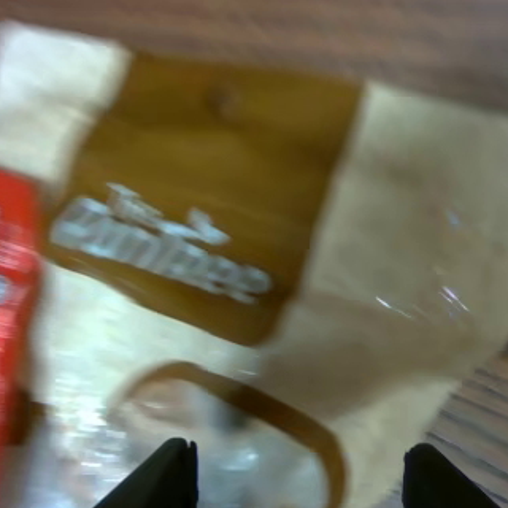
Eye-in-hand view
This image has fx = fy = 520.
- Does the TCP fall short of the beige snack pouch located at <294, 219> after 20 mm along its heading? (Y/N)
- Y
